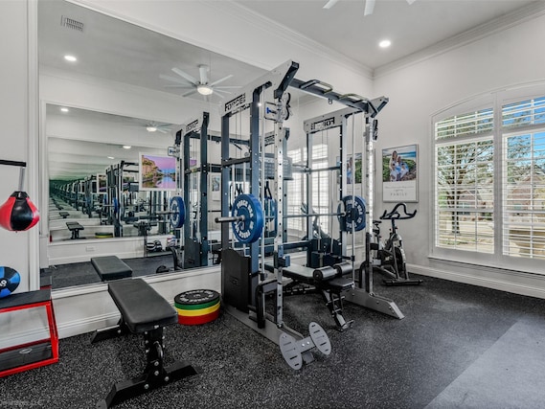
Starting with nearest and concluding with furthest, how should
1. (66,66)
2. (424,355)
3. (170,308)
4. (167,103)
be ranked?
(170,308)
(424,355)
(66,66)
(167,103)

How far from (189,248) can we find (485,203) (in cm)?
405

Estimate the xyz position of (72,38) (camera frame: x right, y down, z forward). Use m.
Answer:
(-1.81, -1.51, 2.69)

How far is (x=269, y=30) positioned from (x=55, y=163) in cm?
305

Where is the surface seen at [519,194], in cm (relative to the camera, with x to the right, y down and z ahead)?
(321, -12, 363)

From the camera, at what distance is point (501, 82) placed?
3765 millimetres

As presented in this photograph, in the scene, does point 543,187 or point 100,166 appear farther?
point 543,187

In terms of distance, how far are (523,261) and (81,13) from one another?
5651mm

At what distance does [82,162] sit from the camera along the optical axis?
8.96ft

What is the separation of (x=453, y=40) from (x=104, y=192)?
510 cm

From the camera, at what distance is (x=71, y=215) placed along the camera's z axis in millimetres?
2721

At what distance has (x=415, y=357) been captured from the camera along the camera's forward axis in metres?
2.18

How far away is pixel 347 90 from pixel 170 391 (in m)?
4.81

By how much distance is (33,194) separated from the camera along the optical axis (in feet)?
8.08

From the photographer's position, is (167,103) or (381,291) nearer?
(167,103)

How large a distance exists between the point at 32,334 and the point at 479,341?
376 centimetres

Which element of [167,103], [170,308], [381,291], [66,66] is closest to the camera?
[170,308]

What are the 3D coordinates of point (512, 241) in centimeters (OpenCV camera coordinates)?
(320, 50, 371)

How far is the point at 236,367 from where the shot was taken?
6.84ft

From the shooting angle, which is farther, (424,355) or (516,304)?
(516,304)

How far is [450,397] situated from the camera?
173 centimetres

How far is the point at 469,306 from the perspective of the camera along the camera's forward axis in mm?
3222

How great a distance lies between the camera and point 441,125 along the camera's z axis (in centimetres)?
443
